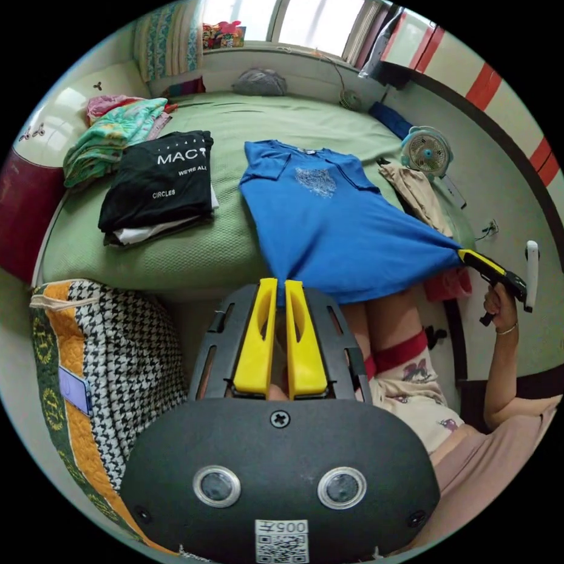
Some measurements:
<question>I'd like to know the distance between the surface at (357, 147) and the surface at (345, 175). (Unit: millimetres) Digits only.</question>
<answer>385</answer>
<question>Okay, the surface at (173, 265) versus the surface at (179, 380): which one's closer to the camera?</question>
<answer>surface at (173, 265)</answer>
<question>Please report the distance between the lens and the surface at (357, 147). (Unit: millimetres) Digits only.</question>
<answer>677</answer>
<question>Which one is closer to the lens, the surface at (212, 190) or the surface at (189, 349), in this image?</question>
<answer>surface at (212, 190)</answer>
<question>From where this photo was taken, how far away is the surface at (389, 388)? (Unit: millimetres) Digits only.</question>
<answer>323</answer>
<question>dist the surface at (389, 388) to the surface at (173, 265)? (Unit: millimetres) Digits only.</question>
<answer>619</answer>
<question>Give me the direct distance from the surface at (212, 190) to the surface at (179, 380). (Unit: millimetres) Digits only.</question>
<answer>788</answer>
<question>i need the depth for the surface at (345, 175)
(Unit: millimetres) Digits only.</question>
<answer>521</answer>
